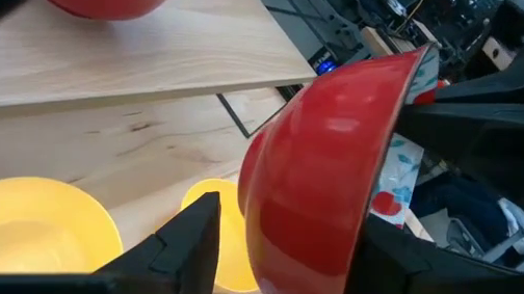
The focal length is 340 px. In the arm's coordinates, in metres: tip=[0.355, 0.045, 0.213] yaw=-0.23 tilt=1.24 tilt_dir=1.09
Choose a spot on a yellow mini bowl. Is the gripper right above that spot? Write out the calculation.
Yellow mini bowl: at (24, 225)
Where the gripper would land: (271, 208)
Gap right in the picture ~ -0.067 m
Gap up in the picture ~ 0.080 m (measured in the arm's xy plane; from this camera angle, the point appears below the landing spot)
Picture right, in the arm's axes = (cos(yaw), sin(yaw)) = (cos(-0.23), sin(-0.23)) = (0.974, -0.228)
Picture up, in the arm's axes = (-sin(yaw), cos(yaw)) = (0.228, 0.974)
Move = gap right * picture right + gap up * picture up = -0.067 * (0.974, -0.228) + 0.080 * (0.228, 0.974) = (-0.047, 0.093) m
Goal = tip + move = (0.355, 0.045) + (-0.047, 0.093) = (0.308, 0.138) m
Distance to move = sqrt((-0.047)**2 + 0.093**2) = 0.104 m
Lined up (within 0.02 m)? 0.104 >= 0.02, so no
